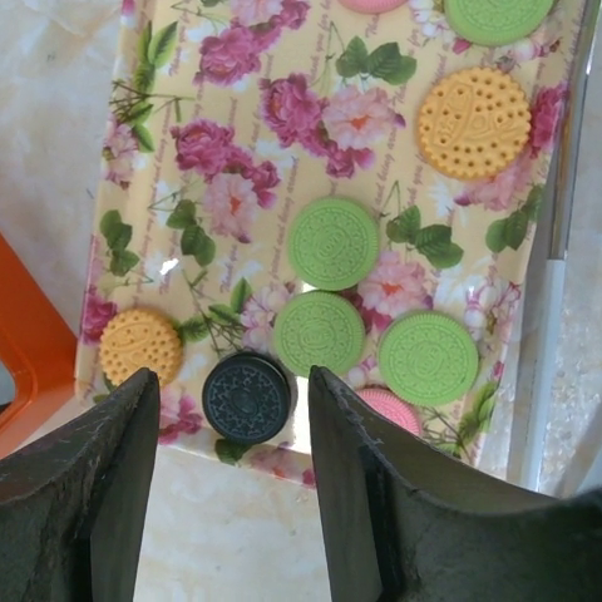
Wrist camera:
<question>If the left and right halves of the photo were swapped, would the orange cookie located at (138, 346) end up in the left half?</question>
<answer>no</answer>
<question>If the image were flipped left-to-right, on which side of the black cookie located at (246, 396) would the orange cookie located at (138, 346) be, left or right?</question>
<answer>right</answer>
